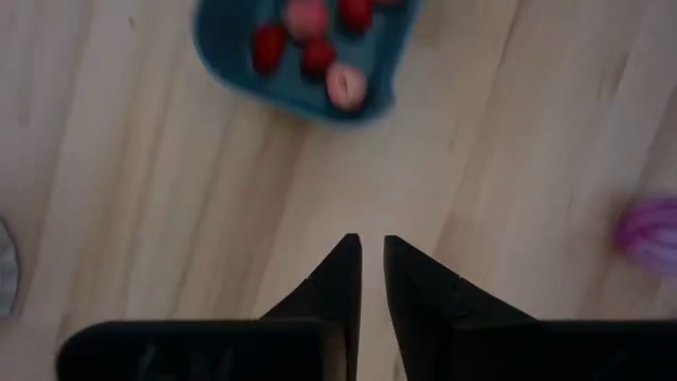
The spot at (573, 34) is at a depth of 24cm.
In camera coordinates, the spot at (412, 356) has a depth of 8cm.
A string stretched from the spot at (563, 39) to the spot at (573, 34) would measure 1cm.
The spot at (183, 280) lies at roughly 22cm from the camera.
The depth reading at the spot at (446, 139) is 23cm.
